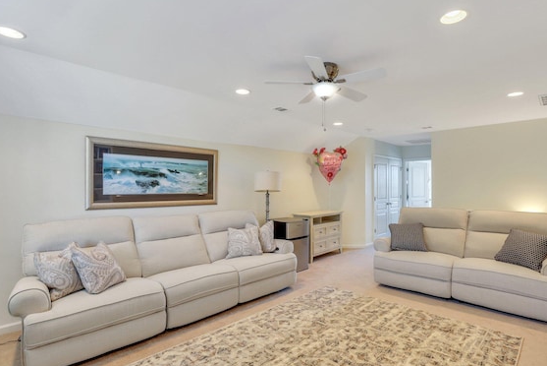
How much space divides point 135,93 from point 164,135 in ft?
2.48

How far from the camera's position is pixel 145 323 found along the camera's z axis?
262 cm

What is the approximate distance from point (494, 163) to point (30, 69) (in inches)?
245

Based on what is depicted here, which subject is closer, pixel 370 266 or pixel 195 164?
pixel 195 164

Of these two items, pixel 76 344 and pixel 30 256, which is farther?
pixel 30 256

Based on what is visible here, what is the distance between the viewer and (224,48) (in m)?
2.28

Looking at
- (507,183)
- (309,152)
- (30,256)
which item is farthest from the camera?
(309,152)

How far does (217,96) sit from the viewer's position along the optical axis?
354 centimetres

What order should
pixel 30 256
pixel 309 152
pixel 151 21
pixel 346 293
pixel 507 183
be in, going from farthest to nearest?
pixel 309 152
pixel 507 183
pixel 346 293
pixel 30 256
pixel 151 21

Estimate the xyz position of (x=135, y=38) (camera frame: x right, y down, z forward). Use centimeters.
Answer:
(-97, -101, 215)

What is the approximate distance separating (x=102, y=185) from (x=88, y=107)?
2.75 feet

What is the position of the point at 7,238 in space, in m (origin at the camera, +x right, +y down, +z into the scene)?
(-2.48, 0.52, 2.89)

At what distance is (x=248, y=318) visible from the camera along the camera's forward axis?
10.0 ft

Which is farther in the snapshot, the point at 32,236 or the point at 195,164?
the point at 195,164

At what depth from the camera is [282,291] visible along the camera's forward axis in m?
3.85

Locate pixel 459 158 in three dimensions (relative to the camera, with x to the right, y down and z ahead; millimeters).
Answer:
(3338, -430, 5212)

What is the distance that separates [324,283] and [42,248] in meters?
3.21

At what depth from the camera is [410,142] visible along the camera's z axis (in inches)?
279

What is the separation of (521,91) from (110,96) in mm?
4392

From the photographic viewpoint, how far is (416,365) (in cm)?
221

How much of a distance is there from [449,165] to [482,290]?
279 cm

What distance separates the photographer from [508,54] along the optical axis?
227 centimetres

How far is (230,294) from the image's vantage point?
10.6 ft
